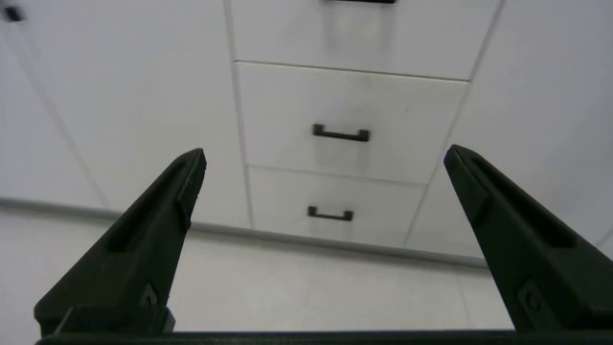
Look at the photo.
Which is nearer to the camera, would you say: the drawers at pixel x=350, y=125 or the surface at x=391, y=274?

drawers at pixel x=350, y=125

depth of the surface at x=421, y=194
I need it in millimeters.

645

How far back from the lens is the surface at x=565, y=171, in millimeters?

580

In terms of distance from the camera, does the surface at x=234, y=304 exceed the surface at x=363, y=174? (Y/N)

Y

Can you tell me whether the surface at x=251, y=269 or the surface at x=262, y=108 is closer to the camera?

surface at x=262, y=108

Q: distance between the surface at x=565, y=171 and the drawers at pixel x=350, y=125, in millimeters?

408

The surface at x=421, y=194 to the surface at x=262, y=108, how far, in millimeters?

359

